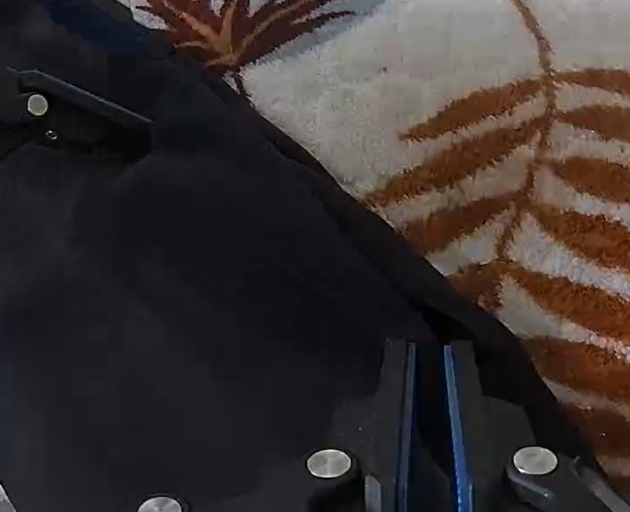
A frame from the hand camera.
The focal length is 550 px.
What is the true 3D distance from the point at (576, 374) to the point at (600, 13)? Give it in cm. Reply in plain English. Measured point to point, the point at (576, 374) and the point at (600, 13) are 11.0 centimetres apart.
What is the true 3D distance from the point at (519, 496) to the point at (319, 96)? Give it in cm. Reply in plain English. Measured point to point, the point at (519, 496) and the point at (319, 96) are 13.3 centimetres apart.
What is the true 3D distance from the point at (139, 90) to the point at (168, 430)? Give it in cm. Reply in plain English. Measured point to point, the point at (139, 90) and the point at (168, 430) are 10.4 centimetres apart.
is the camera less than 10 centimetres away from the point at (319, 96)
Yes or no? no
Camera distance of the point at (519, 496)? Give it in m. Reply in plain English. The camera is separated from the point at (519, 496) by 0.071 metres.
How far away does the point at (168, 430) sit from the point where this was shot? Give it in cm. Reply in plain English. The point at (168, 430) is at a depth of 13.0 centimetres.
